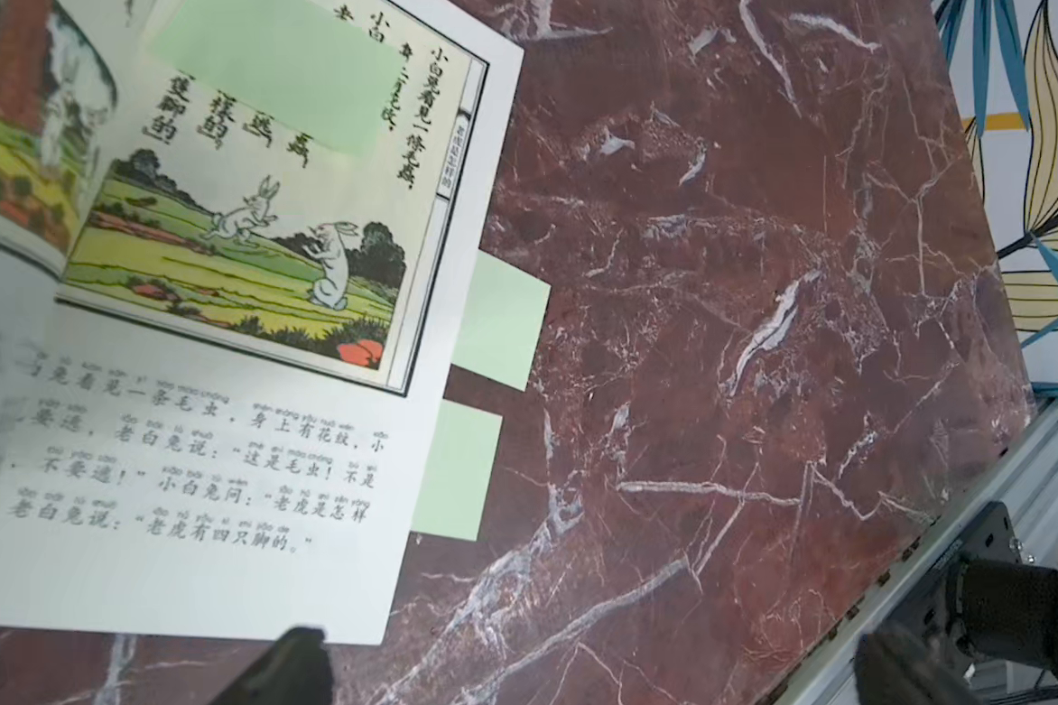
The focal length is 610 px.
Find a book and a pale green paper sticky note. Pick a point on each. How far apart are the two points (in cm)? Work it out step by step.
Book: pixel (192, 201), depth ≈ 22.1 cm
Pale green paper sticky note: pixel (264, 47), depth ≈ 24.2 cm
Offset across the image ≈ 6.3 cm
Depth offset = 24.2 - 22.1 = 2.1 cm
Total distance = sqrt(offset across the image^2 + depth offset^2) = sqrt(6.3^2 + 2.1^2) = 6.6 cm
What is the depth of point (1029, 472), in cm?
57.6
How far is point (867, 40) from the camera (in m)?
0.526
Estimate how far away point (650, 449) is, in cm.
32.5
